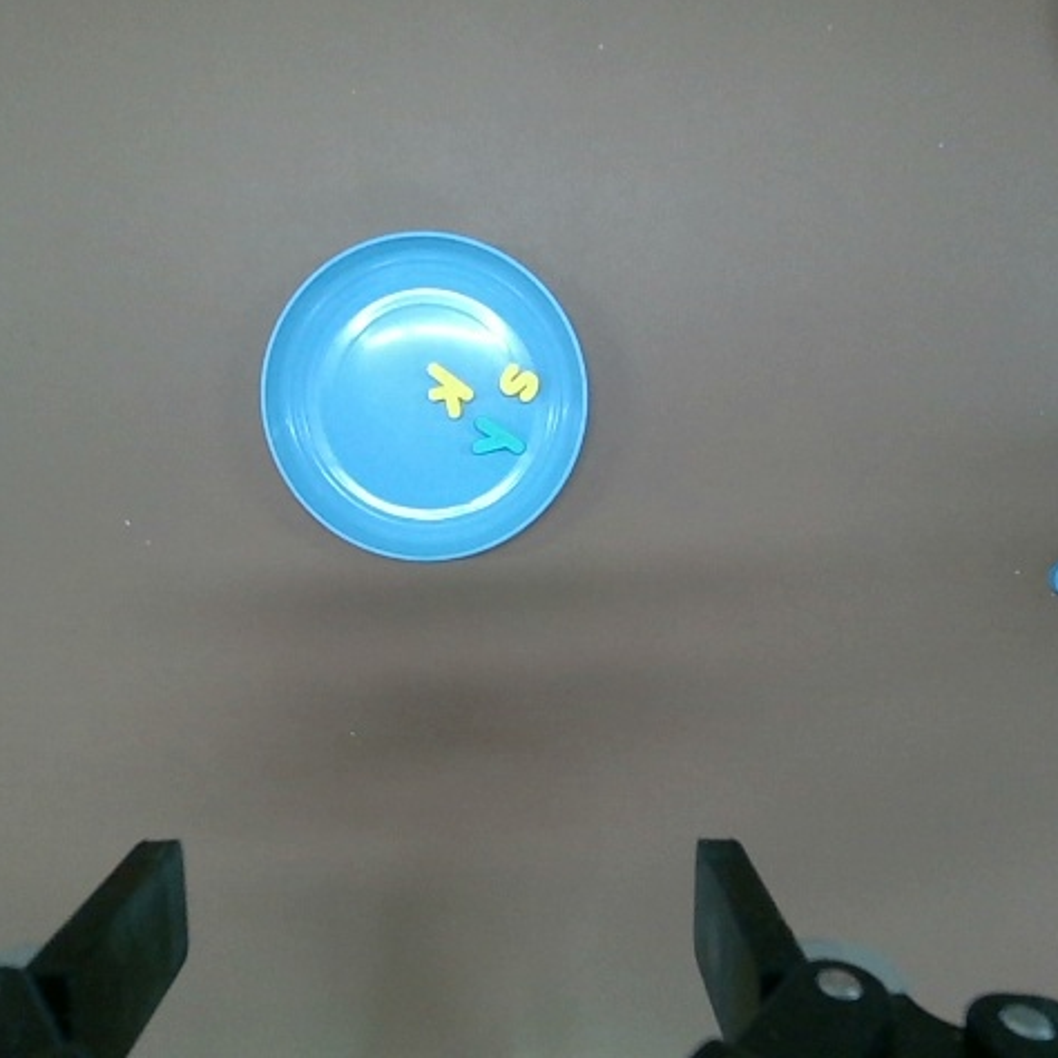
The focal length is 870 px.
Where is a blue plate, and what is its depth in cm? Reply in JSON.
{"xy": [425, 367], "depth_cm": 53.6}
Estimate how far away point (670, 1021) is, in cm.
62.5
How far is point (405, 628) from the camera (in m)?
0.57
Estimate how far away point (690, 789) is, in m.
0.59
